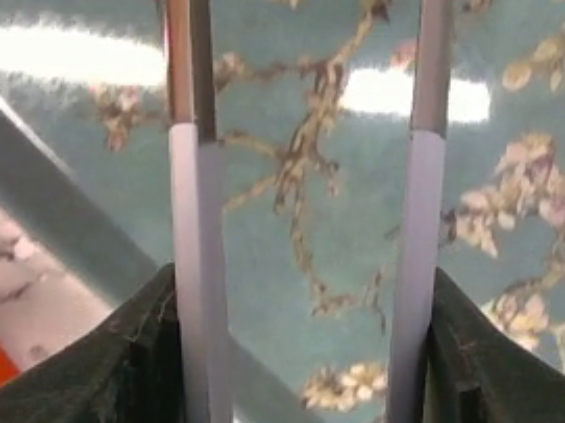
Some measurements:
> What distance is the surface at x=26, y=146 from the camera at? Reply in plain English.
221 mm from the camera.
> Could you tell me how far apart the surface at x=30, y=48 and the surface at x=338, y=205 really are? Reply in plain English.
roughly 90 mm
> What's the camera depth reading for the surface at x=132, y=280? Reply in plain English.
Looks like 236 mm.
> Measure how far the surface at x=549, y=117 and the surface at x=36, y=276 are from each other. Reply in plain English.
approx 154 mm
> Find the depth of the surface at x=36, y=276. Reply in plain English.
The camera is 248 mm from the surface at x=36, y=276.
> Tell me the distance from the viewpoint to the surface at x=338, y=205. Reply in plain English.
228 mm.
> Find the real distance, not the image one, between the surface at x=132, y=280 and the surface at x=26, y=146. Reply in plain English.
My estimate is 47 mm.
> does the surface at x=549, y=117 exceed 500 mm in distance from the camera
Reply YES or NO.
NO
